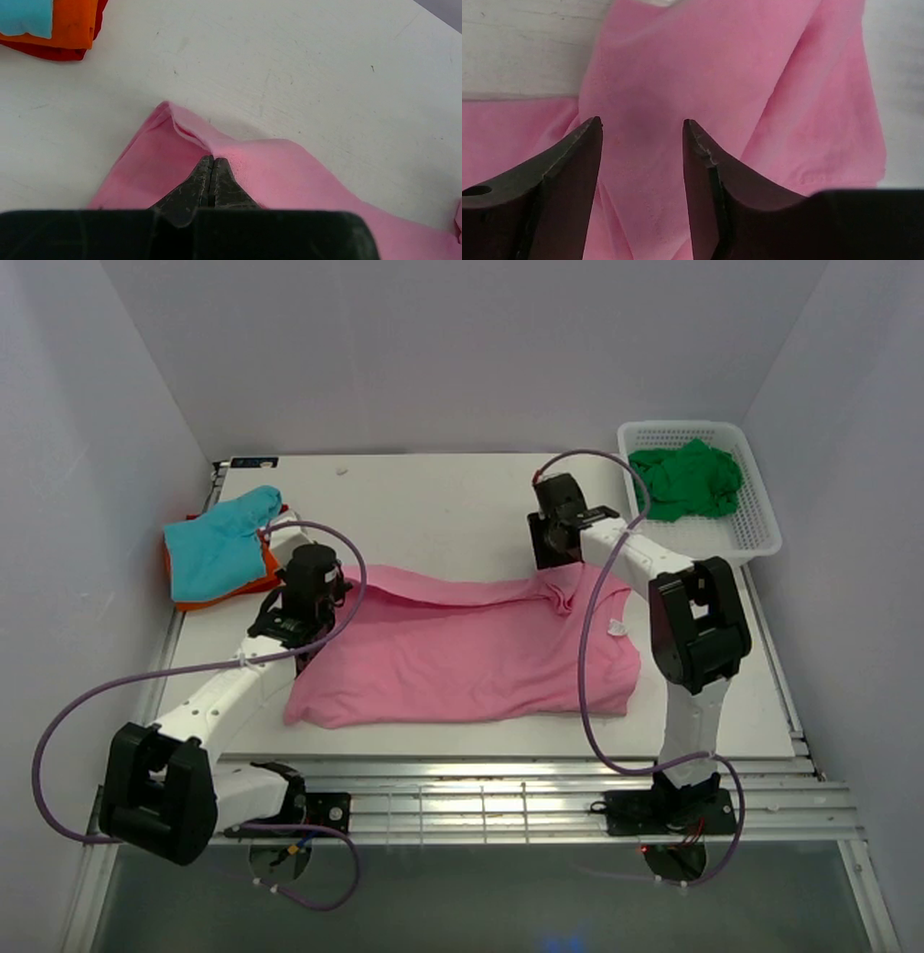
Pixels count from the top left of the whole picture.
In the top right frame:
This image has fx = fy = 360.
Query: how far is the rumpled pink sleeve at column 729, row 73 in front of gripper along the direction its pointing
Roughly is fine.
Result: 4 cm or so.
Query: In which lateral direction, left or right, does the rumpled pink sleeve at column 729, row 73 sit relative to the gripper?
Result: For the rumpled pink sleeve at column 729, row 73, it's right.
